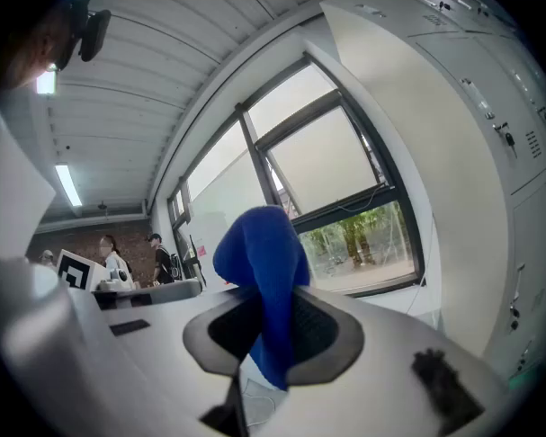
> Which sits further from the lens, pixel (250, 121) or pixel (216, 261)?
Pixel (250, 121)
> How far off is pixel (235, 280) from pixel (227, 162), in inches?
Approximately 69.0 in
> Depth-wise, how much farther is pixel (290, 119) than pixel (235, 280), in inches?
Approximately 35.6 in
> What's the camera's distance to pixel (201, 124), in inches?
Approximately 54.7 in
